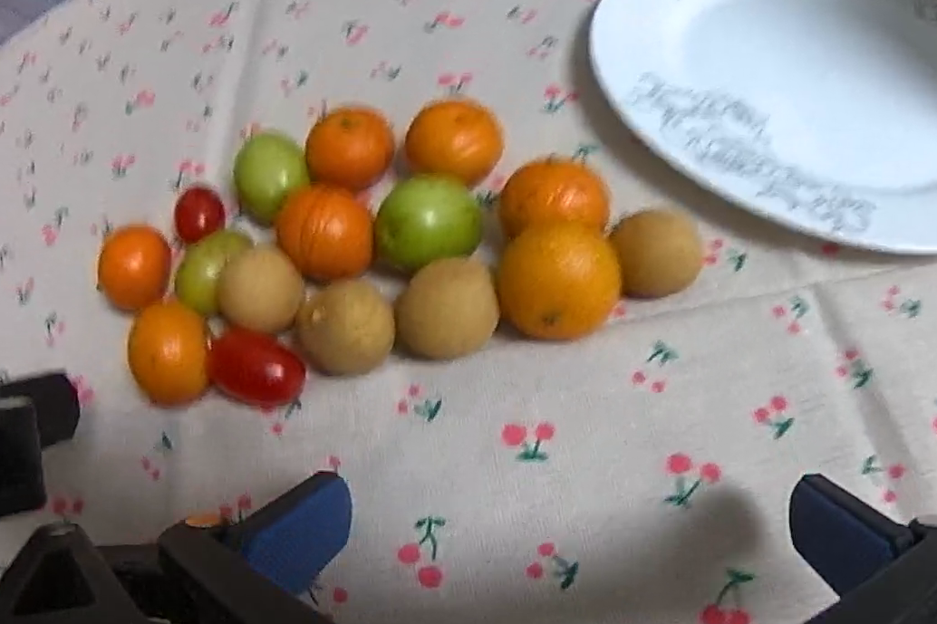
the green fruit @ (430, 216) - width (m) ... 0.03
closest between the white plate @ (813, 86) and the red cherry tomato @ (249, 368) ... red cherry tomato
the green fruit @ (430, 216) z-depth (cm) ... 19
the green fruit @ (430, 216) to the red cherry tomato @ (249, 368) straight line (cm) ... 7
